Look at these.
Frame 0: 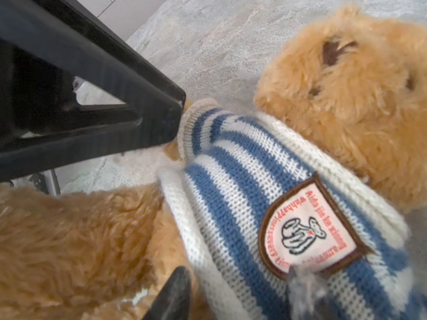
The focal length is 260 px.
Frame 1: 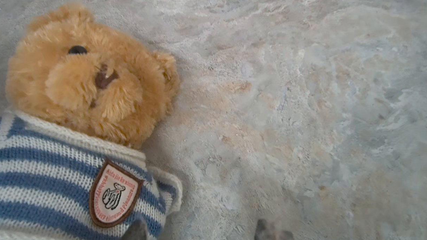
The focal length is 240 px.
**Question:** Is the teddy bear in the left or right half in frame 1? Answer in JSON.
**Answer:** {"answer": "left"}

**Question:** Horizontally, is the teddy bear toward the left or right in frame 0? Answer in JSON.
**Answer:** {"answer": "right"}

